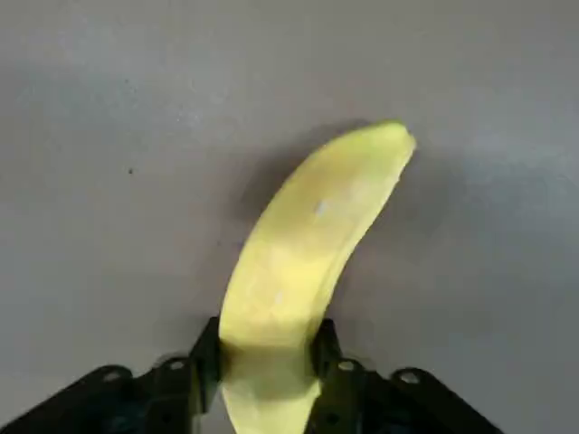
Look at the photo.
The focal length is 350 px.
Operator: Who is nearer to the camera, the spot at pixel column 379, row 225 or the spot at pixel column 243, row 351?
Robot: The spot at pixel column 243, row 351.
Operator: Is the spot at pixel column 96, row 415 located more distant from the camera compared to the spot at pixel column 493, row 31?
Robot: no
Operator: How far does the camera sit from the banana at column 308, row 243?
Robot: Maybe 12.2 centimetres.
Operator: In this picture, how far from the camera is the spot at pixel column 427, row 275?
Robot: Somewhere near 15.8 centimetres.
Operator: Work out how far the spot at pixel column 439, row 89 is from the camera's viewpoint.
Robot: The depth is 14.1 centimetres.
Operator: Let me know the depth of the spot at pixel column 109, row 101.
Robot: 14.4 centimetres.
Operator: How far apart, point to point, are the spot at pixel column 439, row 89 and the banana at column 308, row 243?
Robot: Roughly 8.4 centimetres.
Operator: The spot at pixel column 243, row 351 from the spot at pixel column 109, row 101, distance?
Robot: I'd say 11.4 centimetres.
